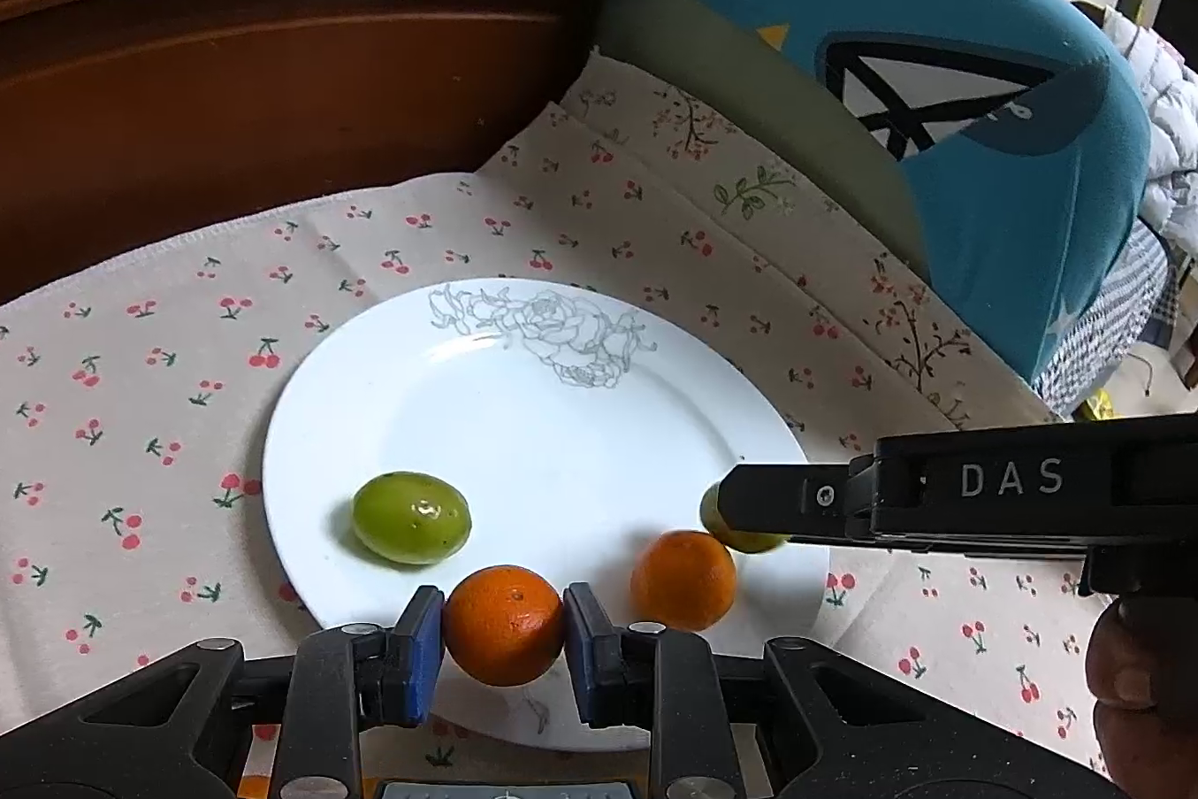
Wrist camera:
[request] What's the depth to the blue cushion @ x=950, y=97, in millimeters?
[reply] 201 mm.
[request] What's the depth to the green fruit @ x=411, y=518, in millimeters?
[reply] 188 mm.
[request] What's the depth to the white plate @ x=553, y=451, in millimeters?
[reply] 243 mm.
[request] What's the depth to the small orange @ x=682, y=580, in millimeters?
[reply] 186 mm.
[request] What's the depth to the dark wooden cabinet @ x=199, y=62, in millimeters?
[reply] 256 mm.
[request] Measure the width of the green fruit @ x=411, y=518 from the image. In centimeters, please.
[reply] 3.6 cm.
